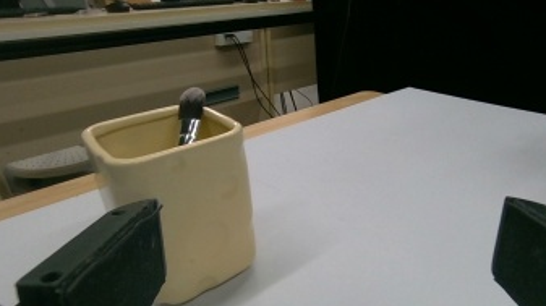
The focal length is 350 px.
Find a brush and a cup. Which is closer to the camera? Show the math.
Brush: at (193, 97), depth ≈ 24.1 cm
Cup: at (193, 175), depth ≈ 19.5 cm
Depths: 19.5 < 24.1
Answer: cup
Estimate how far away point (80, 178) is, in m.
0.44
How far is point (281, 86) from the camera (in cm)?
183.1
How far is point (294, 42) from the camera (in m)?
1.76
